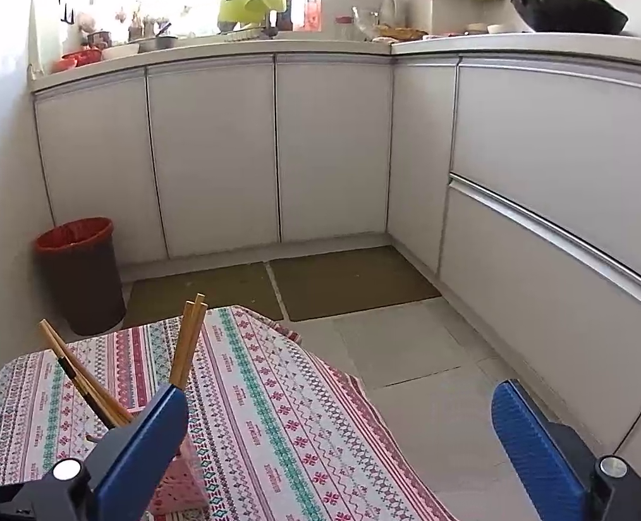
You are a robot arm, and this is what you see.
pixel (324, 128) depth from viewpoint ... 1.25 m
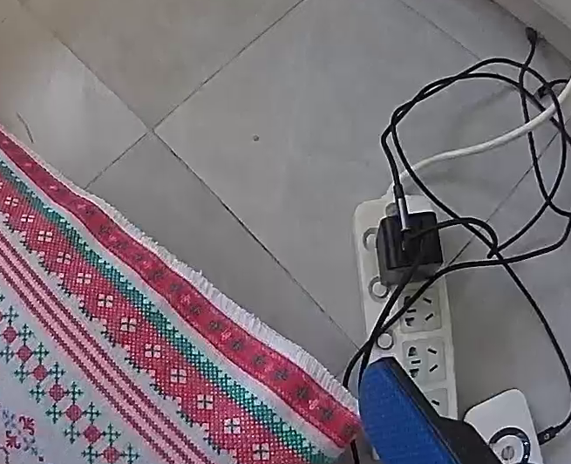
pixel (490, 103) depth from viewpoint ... 0.50 m
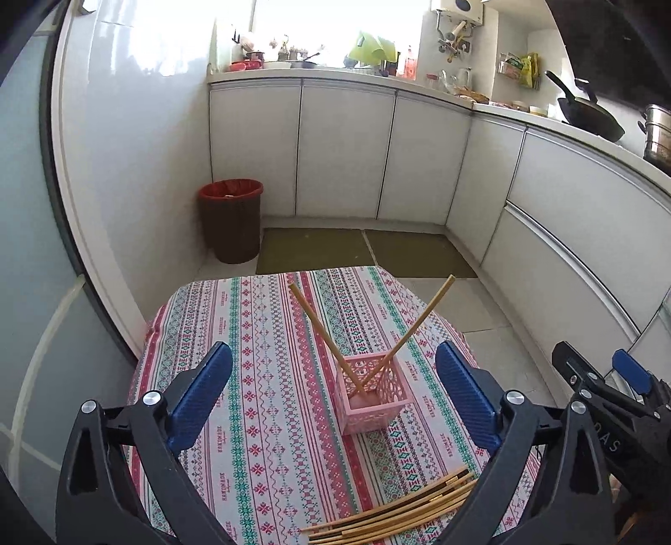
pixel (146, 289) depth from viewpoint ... 0.56 m
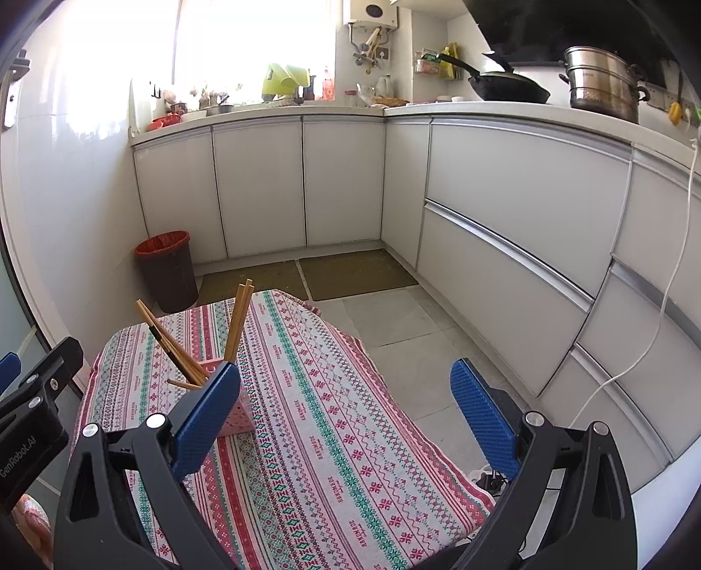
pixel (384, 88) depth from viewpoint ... 1.35 m
